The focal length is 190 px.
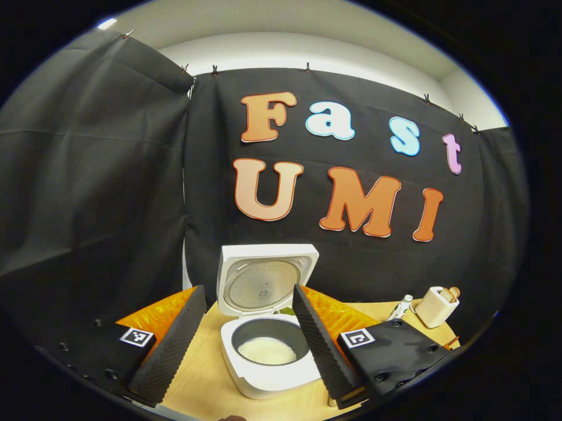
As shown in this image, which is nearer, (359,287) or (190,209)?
(359,287)

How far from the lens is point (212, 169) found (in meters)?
1.023

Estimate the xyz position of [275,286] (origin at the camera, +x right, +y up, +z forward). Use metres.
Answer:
(-0.009, -0.232, 0.466)

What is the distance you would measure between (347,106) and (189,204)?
1.117 metres

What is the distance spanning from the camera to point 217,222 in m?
1.045

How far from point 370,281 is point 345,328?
900 millimetres

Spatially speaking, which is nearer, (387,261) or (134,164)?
(134,164)

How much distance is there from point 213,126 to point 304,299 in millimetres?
1157

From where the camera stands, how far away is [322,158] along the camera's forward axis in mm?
857

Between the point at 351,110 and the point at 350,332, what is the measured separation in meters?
1.023

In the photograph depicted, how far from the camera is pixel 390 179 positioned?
0.754m

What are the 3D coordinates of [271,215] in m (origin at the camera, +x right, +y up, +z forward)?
(-0.048, -0.029, 0.944)

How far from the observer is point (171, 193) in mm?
898

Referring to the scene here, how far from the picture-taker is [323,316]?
0.101 m

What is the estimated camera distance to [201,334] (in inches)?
19.34

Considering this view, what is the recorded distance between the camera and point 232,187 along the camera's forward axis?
1000mm

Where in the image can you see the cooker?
[268, 356]

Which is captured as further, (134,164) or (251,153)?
(251,153)
